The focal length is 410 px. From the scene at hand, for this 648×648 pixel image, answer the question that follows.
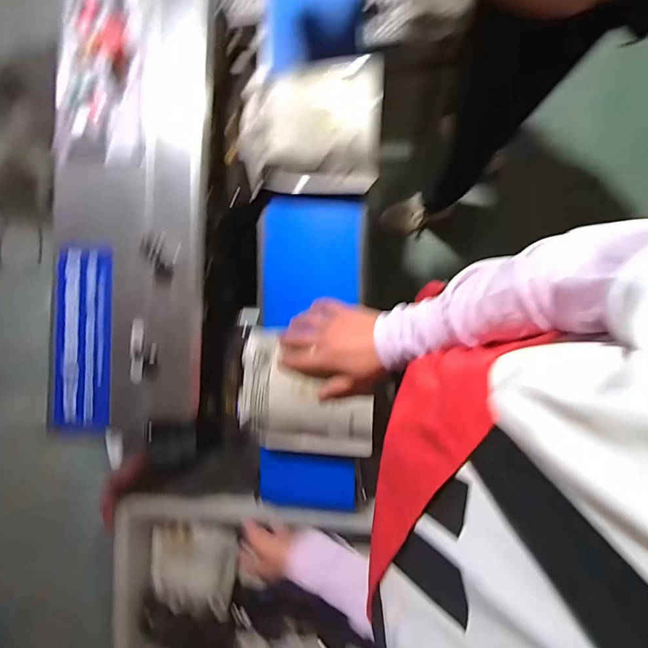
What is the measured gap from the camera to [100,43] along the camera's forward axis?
19.87 inches

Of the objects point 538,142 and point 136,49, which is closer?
point 136,49

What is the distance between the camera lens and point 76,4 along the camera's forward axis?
1.677 feet

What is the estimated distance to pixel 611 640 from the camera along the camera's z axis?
0.143 m

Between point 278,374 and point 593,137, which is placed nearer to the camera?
point 278,374

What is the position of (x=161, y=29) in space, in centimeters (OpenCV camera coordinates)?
(-20.3, -36.8, 51.6)

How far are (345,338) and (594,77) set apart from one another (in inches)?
59.06

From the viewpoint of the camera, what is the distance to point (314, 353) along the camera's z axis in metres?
0.498

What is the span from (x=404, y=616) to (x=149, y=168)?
0.521 meters

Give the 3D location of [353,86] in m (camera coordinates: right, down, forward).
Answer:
(0.037, -0.293, 0.507)

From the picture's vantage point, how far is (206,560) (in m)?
0.673

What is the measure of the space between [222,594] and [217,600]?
0.034 ft

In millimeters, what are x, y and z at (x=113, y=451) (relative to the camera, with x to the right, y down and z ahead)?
(-355, 215, 691)

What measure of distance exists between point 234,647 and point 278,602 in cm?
12.3

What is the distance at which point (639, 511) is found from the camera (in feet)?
0.463

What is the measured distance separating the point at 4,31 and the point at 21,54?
0.075 metres

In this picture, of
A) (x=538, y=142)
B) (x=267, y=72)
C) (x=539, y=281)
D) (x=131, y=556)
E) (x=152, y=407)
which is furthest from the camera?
(x=538, y=142)

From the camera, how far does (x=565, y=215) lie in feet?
4.327

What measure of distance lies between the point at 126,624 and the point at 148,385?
45.0 cm

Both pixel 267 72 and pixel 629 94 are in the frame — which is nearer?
pixel 267 72

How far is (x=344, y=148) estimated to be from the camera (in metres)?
0.517

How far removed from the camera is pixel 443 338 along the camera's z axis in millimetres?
416

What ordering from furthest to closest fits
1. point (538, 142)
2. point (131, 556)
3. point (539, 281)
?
1. point (538, 142)
2. point (131, 556)
3. point (539, 281)
